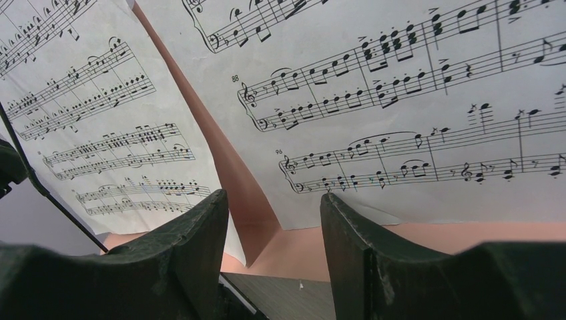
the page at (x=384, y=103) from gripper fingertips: 7.3 cm.
